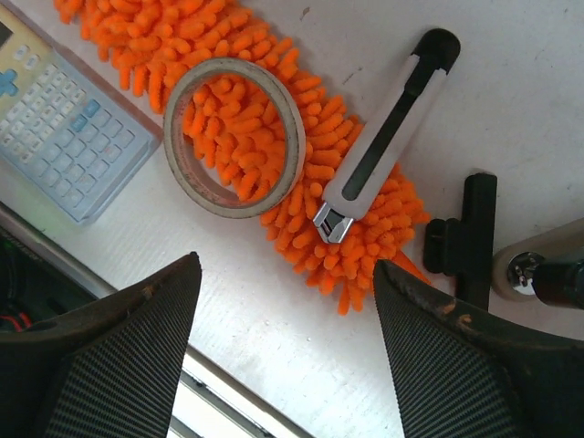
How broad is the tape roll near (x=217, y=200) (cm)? around 9.3 cm
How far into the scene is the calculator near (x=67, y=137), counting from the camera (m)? around 0.239 m
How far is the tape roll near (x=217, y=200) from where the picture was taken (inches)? around 9.0 in
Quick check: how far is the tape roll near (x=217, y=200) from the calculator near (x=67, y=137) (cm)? around 11.1 cm
